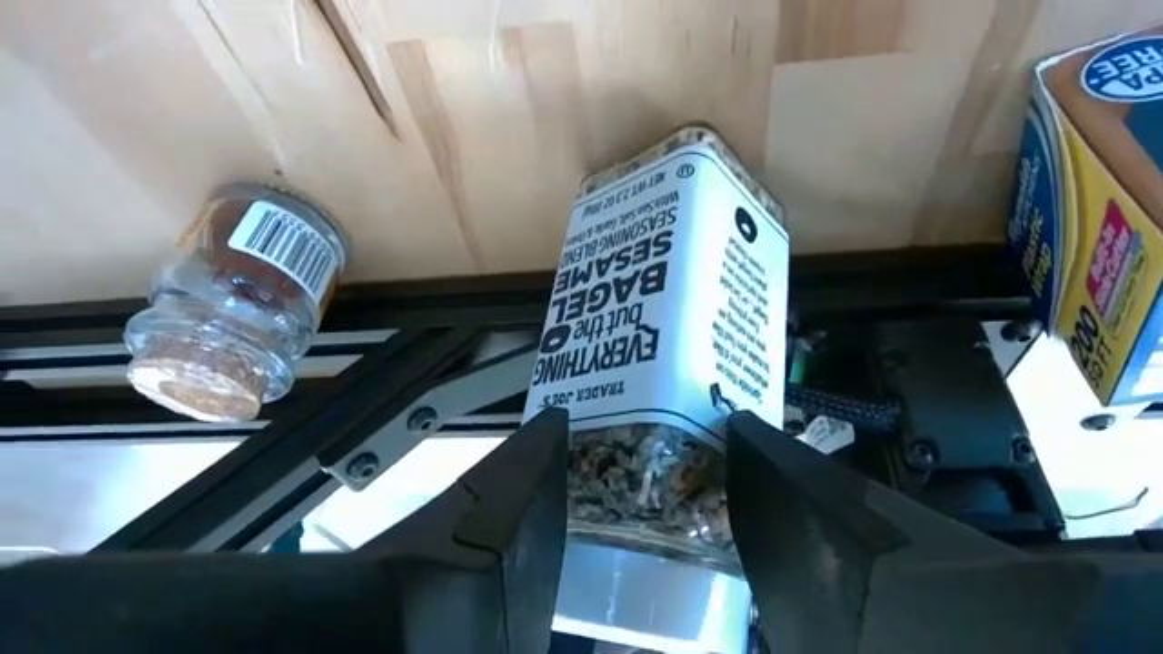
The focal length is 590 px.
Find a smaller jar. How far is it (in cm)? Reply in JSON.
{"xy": [224, 329], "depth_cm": 14.3}
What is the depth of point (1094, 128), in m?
0.12
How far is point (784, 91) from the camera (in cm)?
13.8
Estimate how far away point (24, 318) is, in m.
0.22
